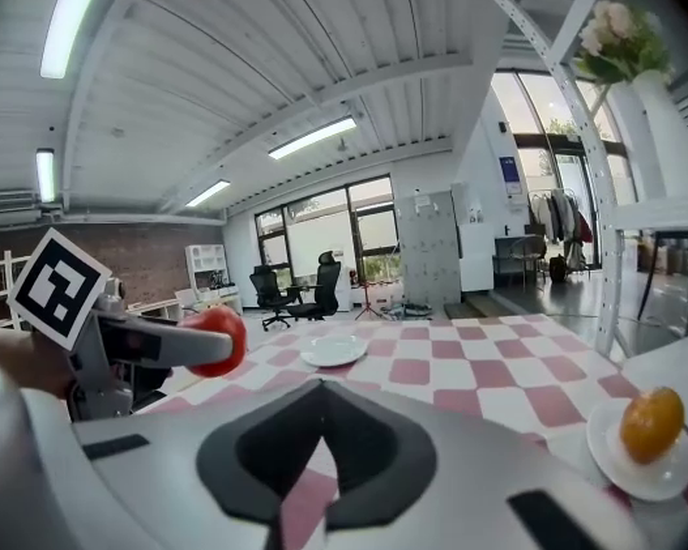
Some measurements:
* **the surface at (192, 226) or the surface at (401, 161) nearer camera:** The surface at (401, 161)
* **the surface at (368, 113) depth:** 7.9 feet
* **the surface at (358, 295) depth (from camera):** 13.1 feet
* **distance from the surface at (358, 295) to the surface at (454, 150):** 11.2 feet
